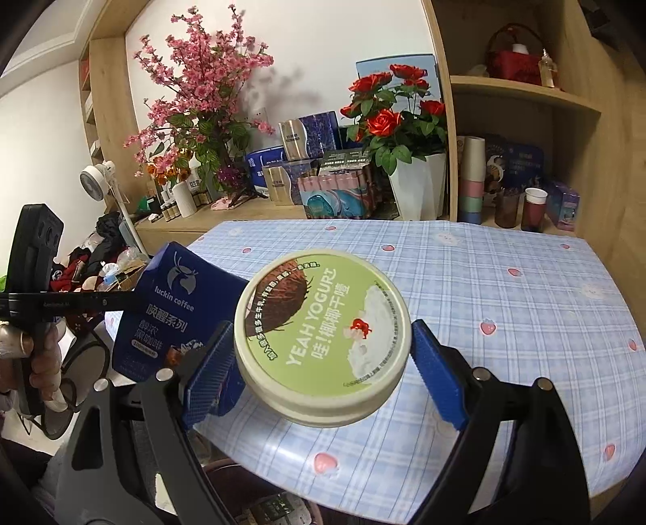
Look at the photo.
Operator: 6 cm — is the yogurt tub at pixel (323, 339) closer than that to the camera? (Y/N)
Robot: N
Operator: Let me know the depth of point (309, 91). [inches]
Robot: Point (309, 91) appears at a camera distance of 34.1 in.
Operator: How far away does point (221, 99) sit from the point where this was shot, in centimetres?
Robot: Point (221, 99) appears at a camera distance of 87.0 cm.
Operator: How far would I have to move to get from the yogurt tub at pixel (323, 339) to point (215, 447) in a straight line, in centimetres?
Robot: The straight-line distance between the yogurt tub at pixel (323, 339) and point (215, 447) is 27.3 cm.
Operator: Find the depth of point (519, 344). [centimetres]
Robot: From the lens, point (519, 344) is about 24.6 cm away.
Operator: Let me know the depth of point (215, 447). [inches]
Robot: Point (215, 447) sits 8.9 in from the camera.
